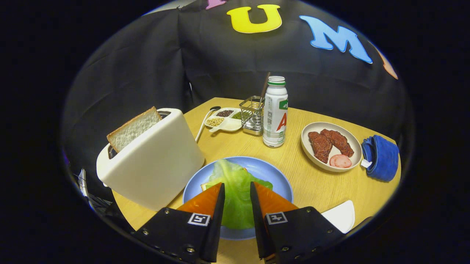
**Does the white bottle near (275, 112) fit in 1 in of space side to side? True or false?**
false

